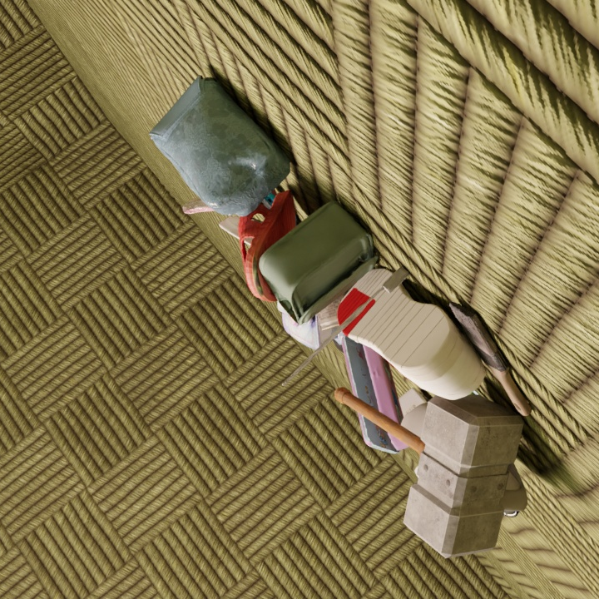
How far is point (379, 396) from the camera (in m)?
1.169
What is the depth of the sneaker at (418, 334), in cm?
85.8
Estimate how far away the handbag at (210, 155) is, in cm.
95.7
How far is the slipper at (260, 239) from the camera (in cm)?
97.6
